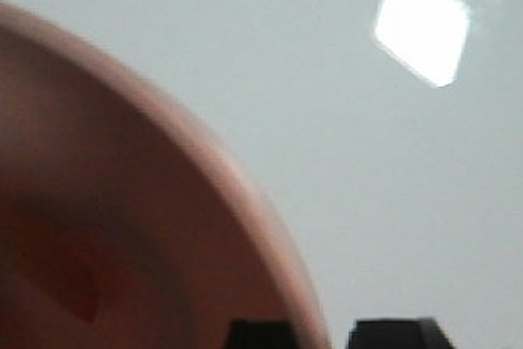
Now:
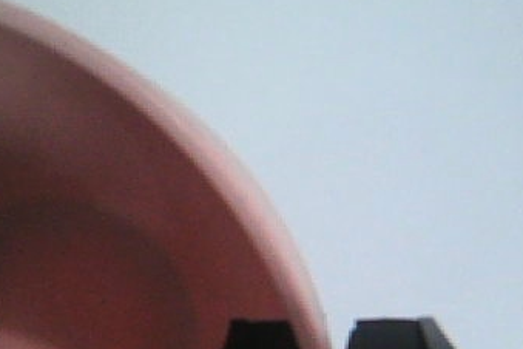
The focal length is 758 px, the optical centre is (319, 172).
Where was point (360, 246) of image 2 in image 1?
out of view
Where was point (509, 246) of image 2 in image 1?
out of view
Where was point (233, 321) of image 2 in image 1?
on the gripper
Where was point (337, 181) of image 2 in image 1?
out of view
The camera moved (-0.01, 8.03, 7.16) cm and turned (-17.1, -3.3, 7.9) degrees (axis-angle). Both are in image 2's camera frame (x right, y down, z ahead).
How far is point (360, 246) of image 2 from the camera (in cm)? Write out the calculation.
In image 1: out of view, so can't triangulate
Depth by eye ~ 36.5 cm
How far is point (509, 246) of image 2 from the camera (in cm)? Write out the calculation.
In image 1: out of view, so can't triangulate
Depth by eye ~ 41.8 cm
